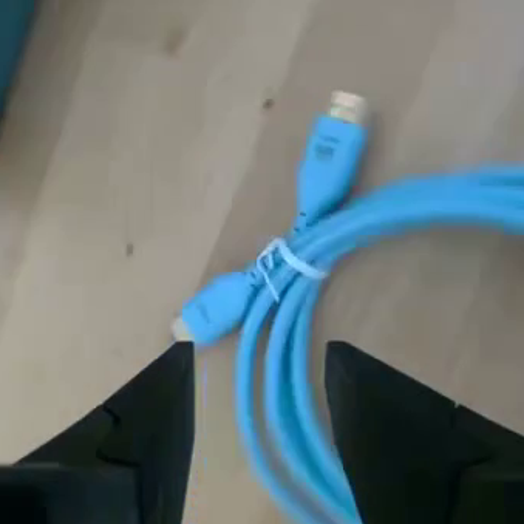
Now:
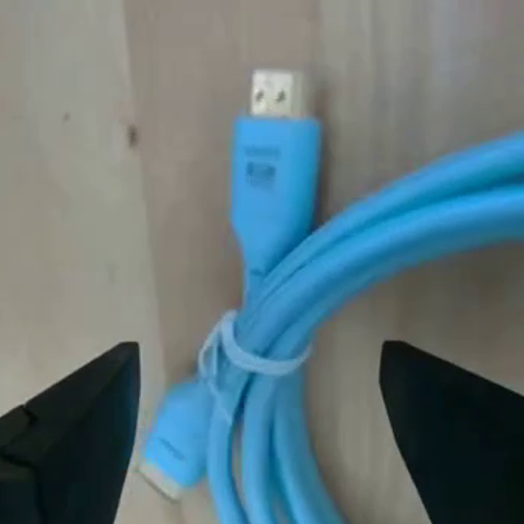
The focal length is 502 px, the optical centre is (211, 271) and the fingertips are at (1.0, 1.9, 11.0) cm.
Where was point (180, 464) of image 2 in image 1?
[206, 326]
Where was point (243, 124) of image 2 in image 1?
[323, 118]
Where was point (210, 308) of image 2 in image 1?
[265, 228]
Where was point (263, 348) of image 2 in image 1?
[310, 260]
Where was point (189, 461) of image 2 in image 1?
[217, 326]
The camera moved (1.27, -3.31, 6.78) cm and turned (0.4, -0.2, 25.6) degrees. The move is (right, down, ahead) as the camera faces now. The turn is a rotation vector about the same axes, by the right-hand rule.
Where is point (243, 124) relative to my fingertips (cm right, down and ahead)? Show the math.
Same point in image 1: (323, 118)
Lens distortion: small
With the camera's turn undone = (323, 118) rotated by (-0.4, 0.2, -25.6) degrees = (248, 88)
Parallax in y = 88 - 124 = -36 px
Pixels from centre = 88 - 271 = -183 px
Depth = (focal length * move down - pixels from centre * move ahead) / parallax = (502 * (-3.31) - (-183) * 6.78) / (-36) = (-1661.62 - (-1240.74)) / (-36) = -420.88 / (-36) = 11.7 cm
Right of the camera = (x - centre x) * depth / focal length = (243 - 211) * 11.7 / 502 = 0.7 cm
Down from the camera = (y - centre y) * depth / focal length = (124 - 271) * 11.7 / 502 = -3.4 cm
Offset = (right, down, depth) - fingertips = (0.7, -3.4, 11.7) - (1.0, 1.9, 11.0) = (-0.3, -5.3, 0.7) cm
Is that point where the fingertips would close? no
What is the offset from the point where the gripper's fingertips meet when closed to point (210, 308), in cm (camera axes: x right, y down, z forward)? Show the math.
Same point in image 1: (265, 228)
Lens distortion: small
With the camera's turn undone = (265, 228) rotated by (-0.4, 0.2, -25.6) degrees = (244, 212)
Parallax in y = 212 - 308 = -96 px
Pixels from centre = 212 - 271 = -59 px
Depth = (focal length * move down - pixels from centre * move ahead) / parallax = (502 * (-3.31) - (-59) * 6.78) / (-96) = (-1661.62 - (-400.02)) / (-96) = -1261.6 / (-96) = 13.1 cm
Right of the camera = (x - centre x) * depth / focal length = (210 - 211) * 13.1 / 502 = 0.0 cm
Down from the camera = (y - centre y) * depth / focal length = (308 - 271) * 13.1 / 502 = 1.0 cm
Offset = (right, down, depth) - fingertips = (0.0, 1.0, 13.1) - (1.0, 1.9, 11.0) = (-1.0, -0.9, 2.1) cm
Is that point where the fingertips would close? no
